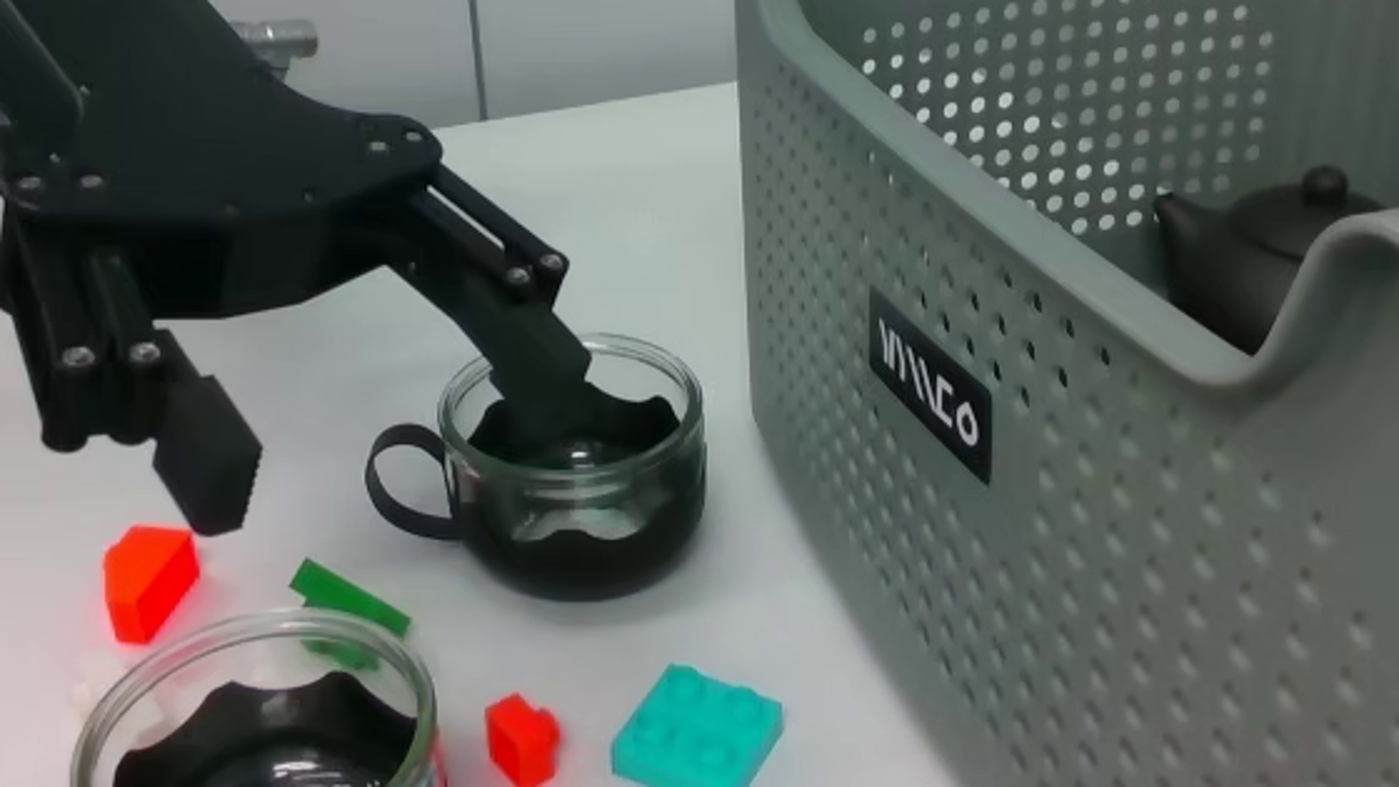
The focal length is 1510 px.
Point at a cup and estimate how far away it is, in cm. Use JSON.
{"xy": [580, 520], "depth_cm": 40.6}
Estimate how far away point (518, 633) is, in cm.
41.4
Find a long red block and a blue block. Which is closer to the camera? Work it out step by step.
Long red block: at (153, 565), depth: about 42.3 cm
Blue block: at (695, 740), depth: about 36.4 cm
Comparison: 36.4 < 42.3
Closer to the camera: blue block
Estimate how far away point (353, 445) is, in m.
0.50
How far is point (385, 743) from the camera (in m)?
0.35
